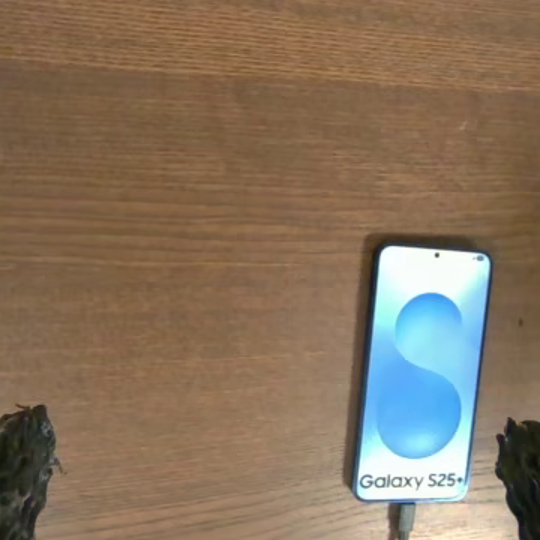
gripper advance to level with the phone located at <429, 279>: 18.9 cm
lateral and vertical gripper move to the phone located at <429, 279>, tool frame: right: 8.6 cm, down: 6.1 cm
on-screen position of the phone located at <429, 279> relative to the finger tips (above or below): above
